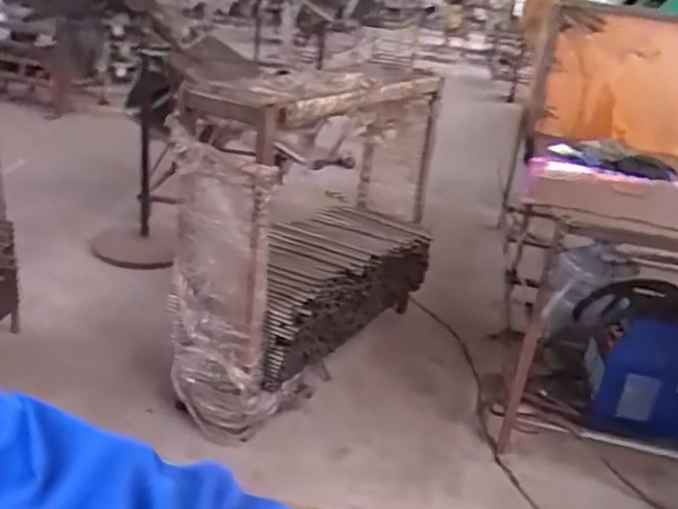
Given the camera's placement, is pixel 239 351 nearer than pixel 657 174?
Yes

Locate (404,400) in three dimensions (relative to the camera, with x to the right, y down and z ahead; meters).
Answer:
(0.196, 0.437, 1.932)

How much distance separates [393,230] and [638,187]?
31.81 inches

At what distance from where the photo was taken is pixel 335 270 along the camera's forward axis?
178.0 cm

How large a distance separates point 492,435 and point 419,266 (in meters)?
0.561

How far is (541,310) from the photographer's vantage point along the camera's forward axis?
89.28 inches

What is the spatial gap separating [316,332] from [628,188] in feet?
3.206

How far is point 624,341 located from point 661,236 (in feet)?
1.695

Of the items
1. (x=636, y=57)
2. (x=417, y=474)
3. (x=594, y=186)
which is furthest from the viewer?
(x=636, y=57)

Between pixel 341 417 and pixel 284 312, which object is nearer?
pixel 284 312

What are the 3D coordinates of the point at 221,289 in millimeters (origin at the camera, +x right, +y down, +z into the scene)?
(-292, 86, 1606)

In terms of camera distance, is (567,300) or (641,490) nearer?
(641,490)

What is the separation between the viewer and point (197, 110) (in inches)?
55.97

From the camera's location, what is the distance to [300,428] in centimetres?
179.6

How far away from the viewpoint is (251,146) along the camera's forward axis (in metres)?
1.479

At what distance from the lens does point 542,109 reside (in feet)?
7.300

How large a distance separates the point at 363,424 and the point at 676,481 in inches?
32.63

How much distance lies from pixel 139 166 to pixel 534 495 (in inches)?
79.76

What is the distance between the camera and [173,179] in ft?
8.682

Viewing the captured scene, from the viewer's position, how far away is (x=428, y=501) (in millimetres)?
1627

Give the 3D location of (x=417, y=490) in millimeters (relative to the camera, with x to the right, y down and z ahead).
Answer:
(201, 607, 1661)

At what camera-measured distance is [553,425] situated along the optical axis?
5.782 feet

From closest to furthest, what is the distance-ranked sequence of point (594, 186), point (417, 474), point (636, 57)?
point (417, 474) → point (594, 186) → point (636, 57)
